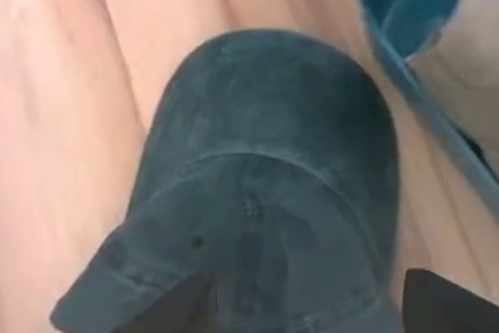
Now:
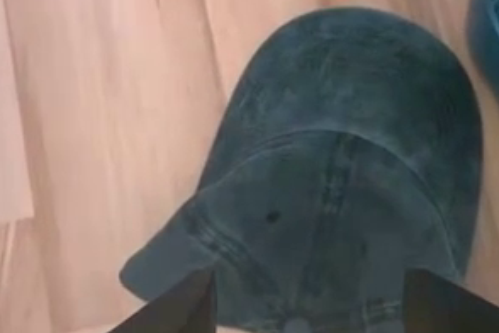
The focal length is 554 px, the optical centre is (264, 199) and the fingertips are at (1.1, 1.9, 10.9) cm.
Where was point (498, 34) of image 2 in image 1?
[383, 44]
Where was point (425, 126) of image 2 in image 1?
[331, 139]
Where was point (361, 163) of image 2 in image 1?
[270, 182]
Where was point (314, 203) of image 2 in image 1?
[236, 223]
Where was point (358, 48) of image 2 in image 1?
[261, 68]
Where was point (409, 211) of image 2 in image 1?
[324, 222]
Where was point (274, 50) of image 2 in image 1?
[183, 77]
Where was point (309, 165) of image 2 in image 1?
[224, 188]
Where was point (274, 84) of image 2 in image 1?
[185, 111]
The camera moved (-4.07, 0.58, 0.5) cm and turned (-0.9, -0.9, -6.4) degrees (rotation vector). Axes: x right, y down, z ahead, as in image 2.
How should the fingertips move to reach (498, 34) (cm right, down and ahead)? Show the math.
Same point in image 1: (383, 44)
Lens distortion: small
With the camera's turn undone = (383, 44) rotated by (0.9, 0.9, 6.4) degrees = (410, 49)
Shift in x = 410 − 498 = -88 px
Pixels from centre = 410 − 264 = 146 px
Depth = (focal length × move right − pixels from centre × move ahead) / shift = (554 × (-4.07) − 146 × 0.5) / (-88) = (-2254.78 − 73) / (-88) = -2327.78 / (-88) = 26.5 cm
Right of the camera = (x − centre x) × depth / focal length = (498 − 264) × 26.5 / 554 = 11.2 cm
Down from the camera = (y − centre y) × depth / focal length = (34 − 199) × 26.5 / 554 = -7.9 cm
Offset = (right, down, depth) − fingertips = (11.2, -7.9, 26.5) − (1.1, 1.9, 10.9) = (10.1, -9.8, 15.6) cm
If I closed now, would that point be between the fingertips? no
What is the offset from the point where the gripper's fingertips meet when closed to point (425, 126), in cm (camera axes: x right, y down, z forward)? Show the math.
Same point in image 1: (331, 139)
Lens distortion: small
With the camera's turn undone = (331, 139) rotated by (0.9, 0.9, 6.4) degrees = (347, 138)
Shift in x = 347 − 425 = -78 px
Pixels from centre = 347 − 264 = 83 px
Depth = (focal length × move right − pixels from centre × move ahead) / shift = (554 × (-4.07) − 83 × 0.5) / (-78) = (-2254.78 − 41.5) / (-78) = -2296.28 / (-78) = 29.4 cm
Right of the camera = (x − centre x) × depth / focal length = (425 − 264) × 29.4 / 554 = 8.5 cm
Down from the camera = (y − centre y) × depth / focal length = (126 − 199) × 29.4 / 554 = -3.9 cm
Offset = (right, down, depth) − fingertips = (8.5, -3.9, 29.4) − (1.1, 1.9, 10.9) = (7.4, -5.8, 18.5) cm
If I closed now, would that point be between the fingertips? no
